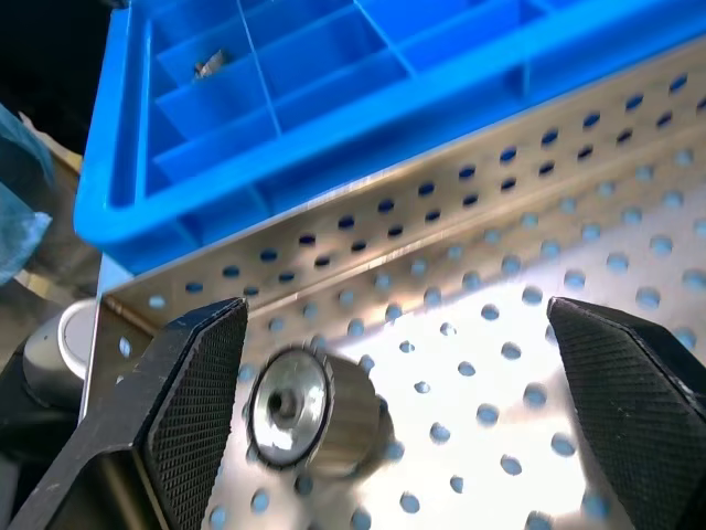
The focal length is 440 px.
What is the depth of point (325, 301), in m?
0.163
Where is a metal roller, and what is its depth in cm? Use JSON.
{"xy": [314, 405], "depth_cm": 11.0}
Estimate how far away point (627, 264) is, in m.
0.137
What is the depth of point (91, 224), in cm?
14.4
